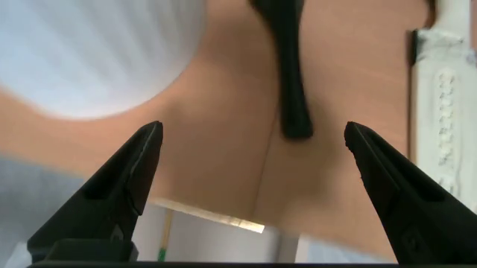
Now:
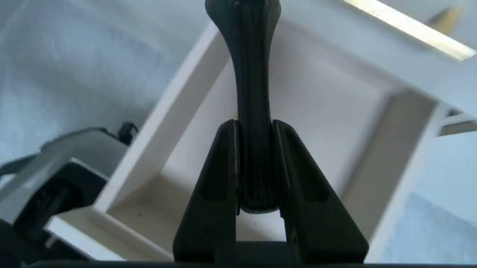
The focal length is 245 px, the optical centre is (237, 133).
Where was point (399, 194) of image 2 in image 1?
out of view
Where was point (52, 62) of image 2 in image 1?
out of view
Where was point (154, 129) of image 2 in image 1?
out of view
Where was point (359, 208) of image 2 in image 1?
out of view
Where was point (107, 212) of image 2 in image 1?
out of view
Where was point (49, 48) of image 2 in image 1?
out of view
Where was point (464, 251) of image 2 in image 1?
out of view
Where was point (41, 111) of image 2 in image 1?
out of view
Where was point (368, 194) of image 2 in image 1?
out of view
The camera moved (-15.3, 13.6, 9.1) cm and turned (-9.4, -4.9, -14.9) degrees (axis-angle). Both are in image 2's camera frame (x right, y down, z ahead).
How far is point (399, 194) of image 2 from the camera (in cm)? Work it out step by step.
Same point in image 1: out of view, so can't triangulate
Estimated depth ≈ 31.6 cm
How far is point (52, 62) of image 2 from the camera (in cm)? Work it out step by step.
Same point in image 1: out of view, so can't triangulate
Estimated depth ≈ 84.4 cm
